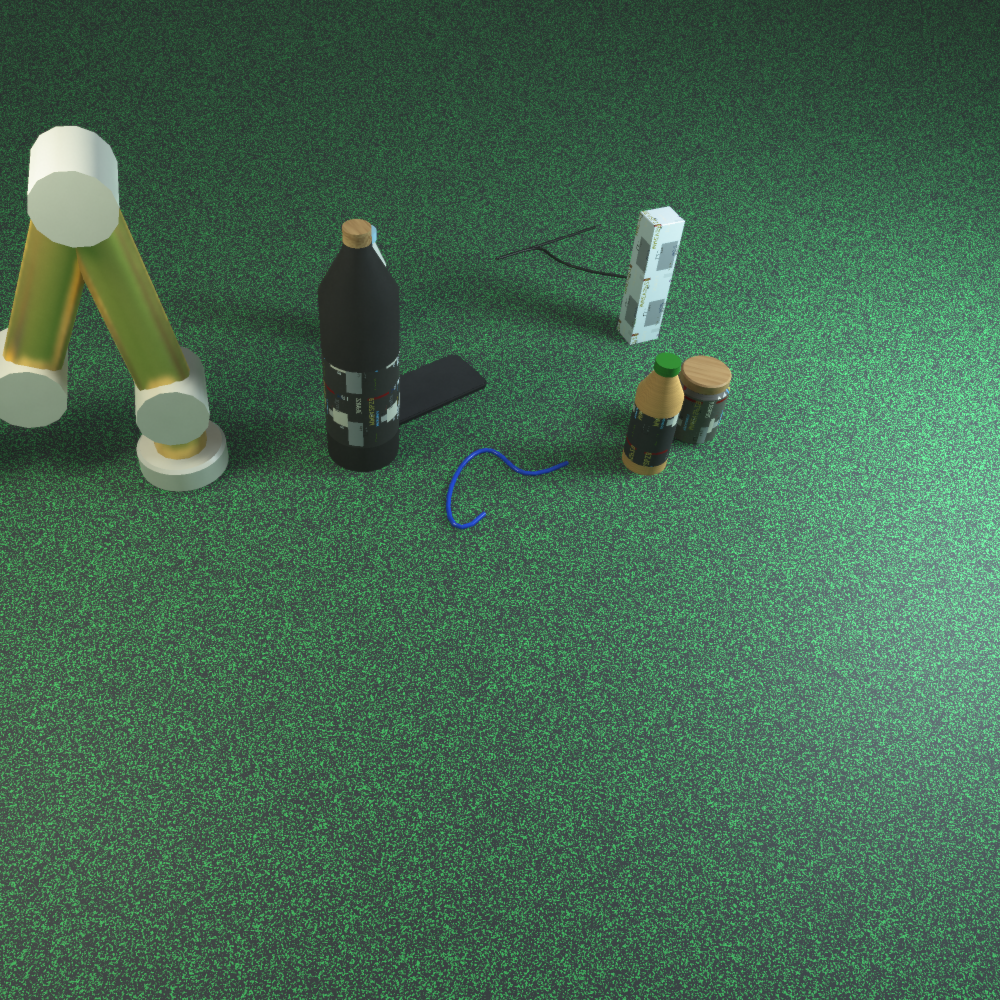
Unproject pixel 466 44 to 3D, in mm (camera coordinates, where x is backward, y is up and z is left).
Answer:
(-2116, 951, 70)

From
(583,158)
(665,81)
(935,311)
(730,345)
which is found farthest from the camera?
(665,81)

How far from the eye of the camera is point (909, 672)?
3.564 feet

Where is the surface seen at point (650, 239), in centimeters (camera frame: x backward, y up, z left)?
(-132.5, 34.1, -19.7)

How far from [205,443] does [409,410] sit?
0.260 m

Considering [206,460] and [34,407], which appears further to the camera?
[206,460]

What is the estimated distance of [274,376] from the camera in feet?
4.402

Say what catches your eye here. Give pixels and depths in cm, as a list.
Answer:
- bottle [654, 417]: 119.6 cm

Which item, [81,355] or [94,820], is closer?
[94,820]

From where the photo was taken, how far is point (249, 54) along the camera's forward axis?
2005 mm

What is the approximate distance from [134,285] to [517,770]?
1.991ft

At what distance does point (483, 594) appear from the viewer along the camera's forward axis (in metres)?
1.116

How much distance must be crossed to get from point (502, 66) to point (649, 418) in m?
1.172

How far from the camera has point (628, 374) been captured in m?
1.401

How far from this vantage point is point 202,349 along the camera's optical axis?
4.491ft

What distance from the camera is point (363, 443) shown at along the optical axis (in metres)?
1.198

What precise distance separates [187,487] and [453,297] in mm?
517

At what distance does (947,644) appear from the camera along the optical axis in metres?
1.117
